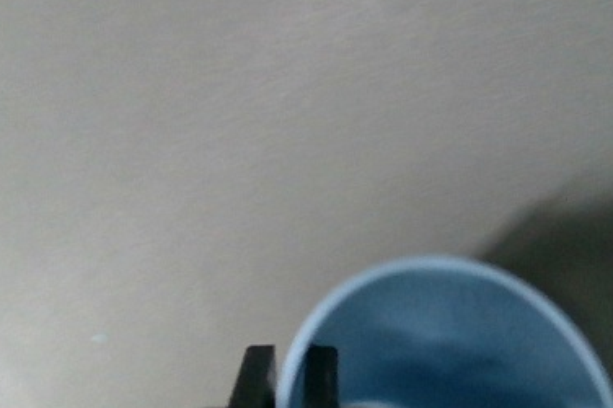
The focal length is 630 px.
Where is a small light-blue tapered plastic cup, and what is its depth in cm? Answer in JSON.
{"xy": [445, 340], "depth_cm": 17.8}
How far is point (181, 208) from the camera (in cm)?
26.5
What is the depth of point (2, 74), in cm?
30.4
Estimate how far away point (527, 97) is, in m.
0.167
